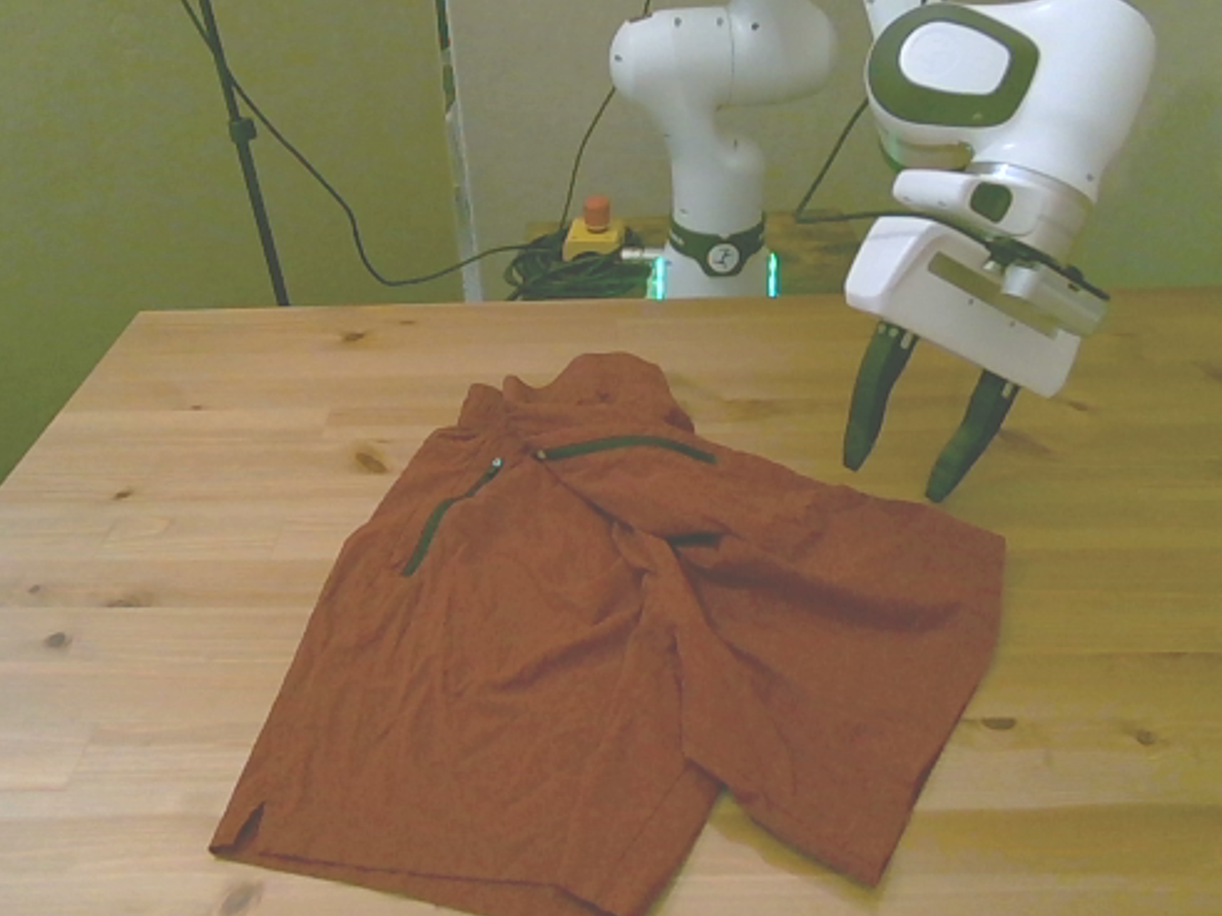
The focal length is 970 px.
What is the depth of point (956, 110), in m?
0.640
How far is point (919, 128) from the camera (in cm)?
66.4
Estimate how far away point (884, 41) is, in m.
0.665
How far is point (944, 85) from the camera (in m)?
0.638
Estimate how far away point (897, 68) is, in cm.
65.3
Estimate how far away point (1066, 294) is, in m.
0.679
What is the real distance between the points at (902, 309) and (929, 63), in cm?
16.7
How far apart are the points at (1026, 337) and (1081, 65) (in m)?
0.180
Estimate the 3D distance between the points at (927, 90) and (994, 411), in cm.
22.9
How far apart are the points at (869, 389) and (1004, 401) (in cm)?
11.5
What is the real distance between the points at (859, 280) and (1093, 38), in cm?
21.1
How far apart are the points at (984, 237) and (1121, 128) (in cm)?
11.3
